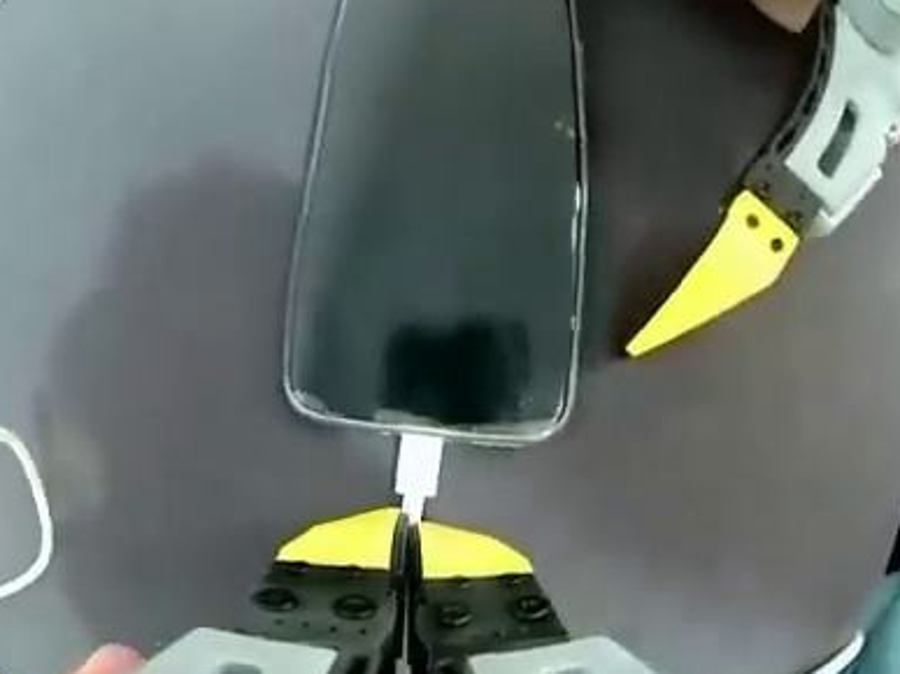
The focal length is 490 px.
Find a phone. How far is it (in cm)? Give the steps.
Pixel: (438, 263)
Opposite edges: (304, 183), (585, 202)
Size in pixels = √((585 - 304)² + (202 - 183)²) = 282 px
Physical size ≈ 8.1 cm
Distance from the camera = focal length × physical size / size in pixels = 490 × 8.1 / 282 = 14.1 cm
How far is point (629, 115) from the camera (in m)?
0.138
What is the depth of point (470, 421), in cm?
12.1
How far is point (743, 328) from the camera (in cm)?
12.2
